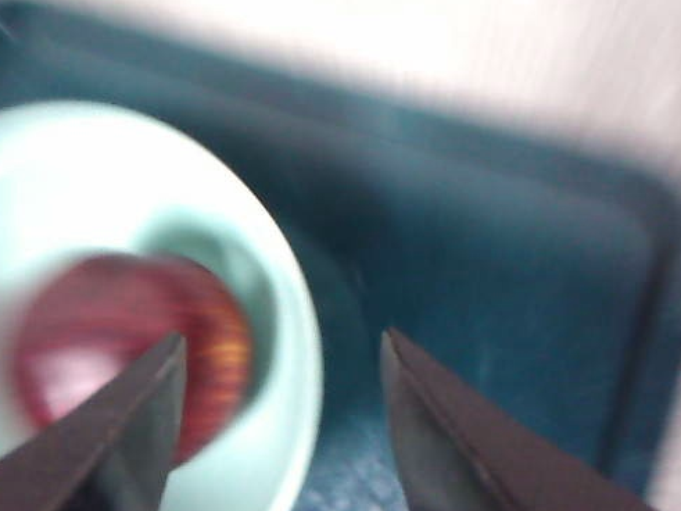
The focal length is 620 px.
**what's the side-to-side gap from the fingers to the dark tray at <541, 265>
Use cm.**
From here, 7.4 centimeters right.

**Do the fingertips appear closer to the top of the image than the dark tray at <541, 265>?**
No.

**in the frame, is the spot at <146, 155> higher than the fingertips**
Yes.

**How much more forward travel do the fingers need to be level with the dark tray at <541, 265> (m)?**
0.056 meters from the fingertips.

